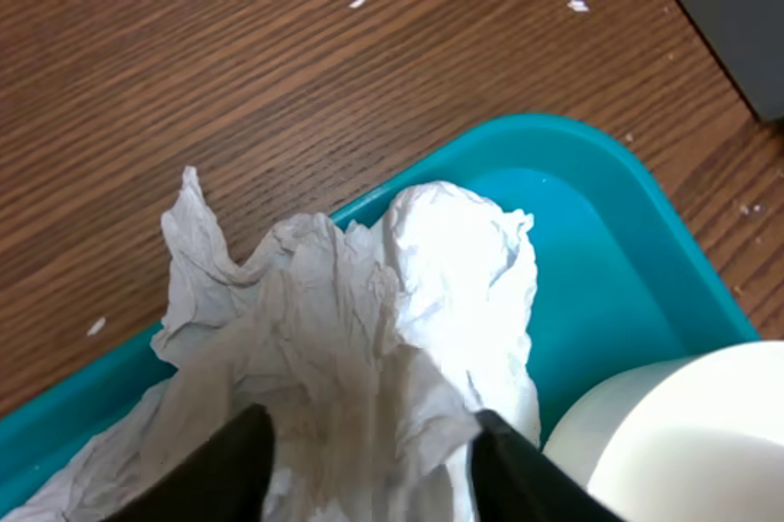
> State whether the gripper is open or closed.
The gripper is open.
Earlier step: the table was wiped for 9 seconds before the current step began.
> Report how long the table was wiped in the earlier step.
The table was wiped for 9 seconds.
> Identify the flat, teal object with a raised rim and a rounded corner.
It is a plastic tray.
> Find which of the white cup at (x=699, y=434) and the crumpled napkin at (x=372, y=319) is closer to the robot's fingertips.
The crumpled napkin.
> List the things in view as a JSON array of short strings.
["teal tray", "crumpled white paper", "white round container", "brown wood-grain table", "dark grey object", "black gripper fingers", "small white scraps"]
